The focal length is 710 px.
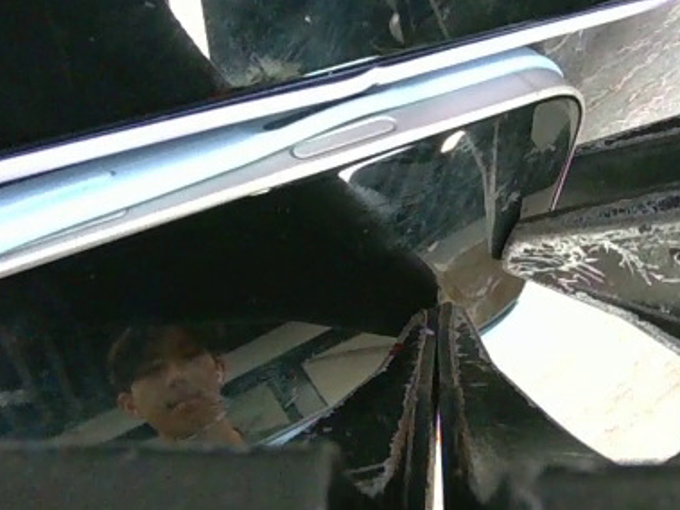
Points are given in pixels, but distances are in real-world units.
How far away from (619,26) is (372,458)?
0.117 metres

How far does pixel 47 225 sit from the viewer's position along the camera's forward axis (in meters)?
0.092

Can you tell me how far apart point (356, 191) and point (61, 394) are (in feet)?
0.174

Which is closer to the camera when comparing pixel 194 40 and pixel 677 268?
pixel 194 40

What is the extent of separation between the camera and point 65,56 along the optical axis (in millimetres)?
84

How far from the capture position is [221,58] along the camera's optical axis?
92 mm

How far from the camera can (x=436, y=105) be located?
111 mm

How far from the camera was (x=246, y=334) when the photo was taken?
0.407ft

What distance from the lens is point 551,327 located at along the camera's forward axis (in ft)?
0.684

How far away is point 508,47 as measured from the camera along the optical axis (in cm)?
11.6

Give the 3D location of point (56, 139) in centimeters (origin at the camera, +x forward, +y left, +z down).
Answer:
(8.9, 3.3, -1.4)

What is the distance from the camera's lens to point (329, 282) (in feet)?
0.418

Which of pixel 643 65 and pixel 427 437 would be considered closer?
pixel 427 437

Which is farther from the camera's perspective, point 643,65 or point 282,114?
point 643,65

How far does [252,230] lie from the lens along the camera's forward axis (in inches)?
4.31

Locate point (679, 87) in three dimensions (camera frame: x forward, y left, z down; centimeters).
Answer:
(17.1, -8.8, -4.4)

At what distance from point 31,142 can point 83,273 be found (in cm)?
1.9

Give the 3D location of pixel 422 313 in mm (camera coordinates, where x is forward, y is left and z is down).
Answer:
(138, -16, 11)

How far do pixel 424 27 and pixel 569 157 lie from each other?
0.050 metres

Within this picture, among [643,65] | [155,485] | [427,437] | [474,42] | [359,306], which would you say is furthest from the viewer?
[643,65]

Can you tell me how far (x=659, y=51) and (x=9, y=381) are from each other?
148mm

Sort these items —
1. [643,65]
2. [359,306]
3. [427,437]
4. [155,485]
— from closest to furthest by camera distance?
[155,485] → [427,437] → [359,306] → [643,65]
